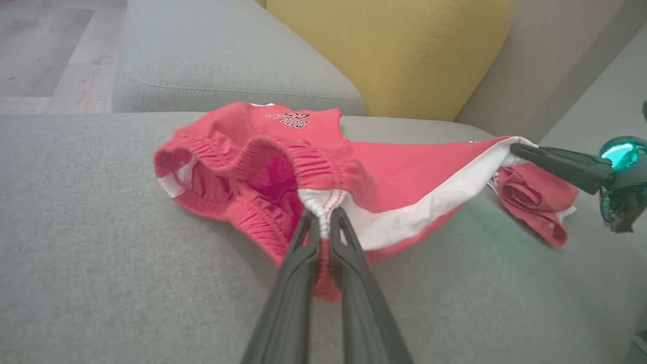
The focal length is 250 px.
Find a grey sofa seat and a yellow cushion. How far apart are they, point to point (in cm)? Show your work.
Grey sofa seat: at (212, 54), depth: about 50.6 cm
Yellow cushion: at (414, 48), depth: about 58.2 cm
Difference across the image: about 45.2 cm
Depth difference = 58.2 - 50.6 = 7.6 cm
Total distance = sqrt(difference across the image^2 + depth difference^2) = sqrt(45.2^2 + 7.6^2) = 45.8 cm
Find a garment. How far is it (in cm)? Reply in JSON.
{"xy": [261, 161], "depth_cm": 14.5}
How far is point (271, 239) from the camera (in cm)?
13.9
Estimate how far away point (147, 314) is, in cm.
14.3
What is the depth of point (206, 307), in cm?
15.4
